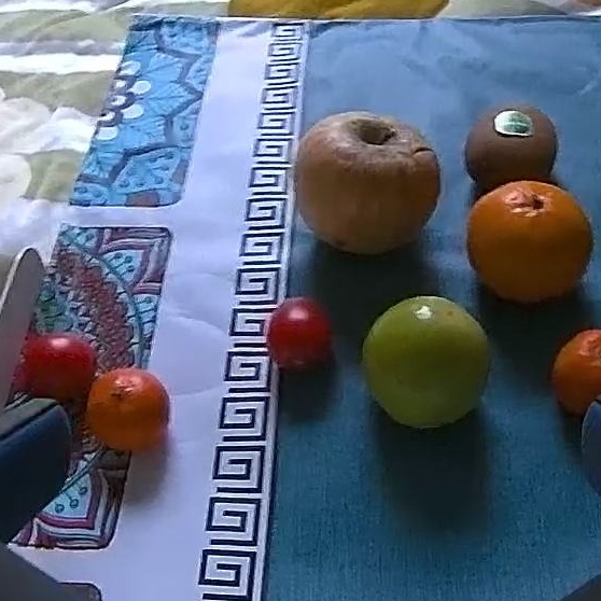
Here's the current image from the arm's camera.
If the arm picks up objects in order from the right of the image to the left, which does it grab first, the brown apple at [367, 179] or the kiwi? The kiwi
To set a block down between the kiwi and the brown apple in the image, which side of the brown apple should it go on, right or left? Right
